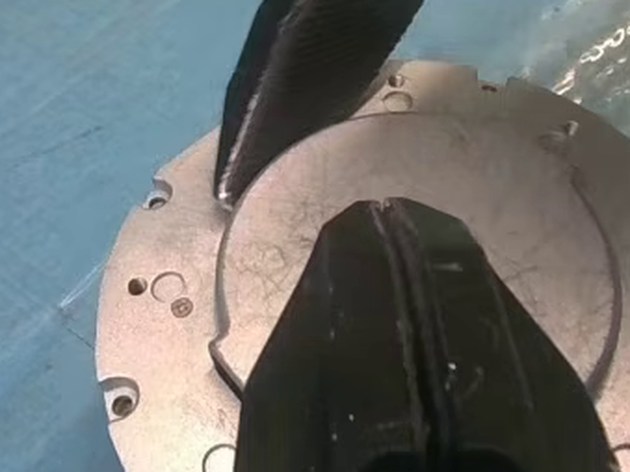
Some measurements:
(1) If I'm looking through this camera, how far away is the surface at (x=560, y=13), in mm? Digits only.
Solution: 199
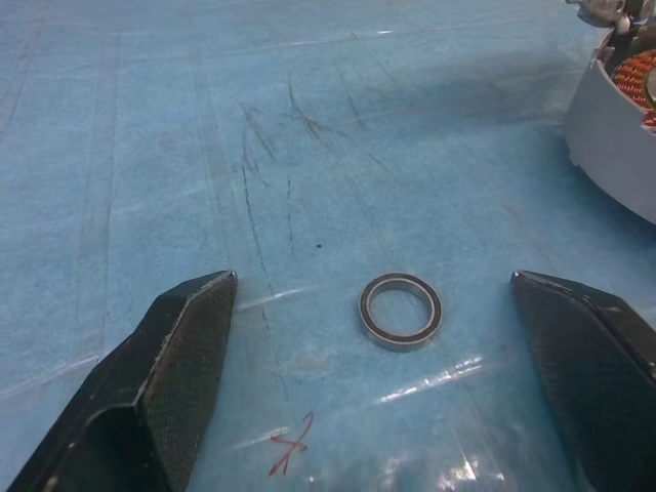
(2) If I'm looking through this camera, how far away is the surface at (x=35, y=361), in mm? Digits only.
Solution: 95
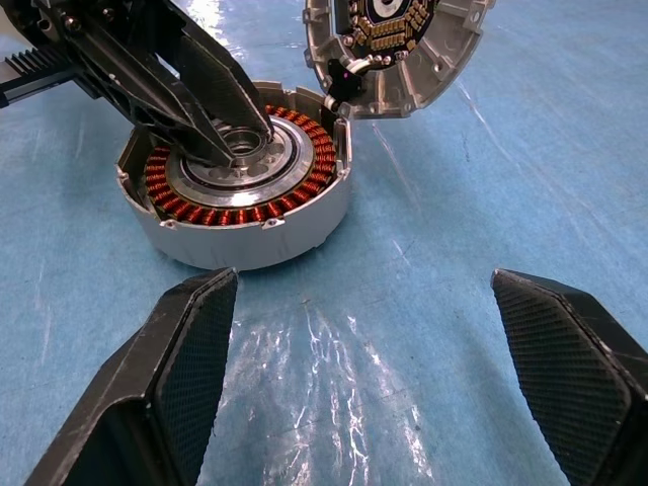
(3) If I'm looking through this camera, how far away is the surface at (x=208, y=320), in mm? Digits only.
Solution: 80
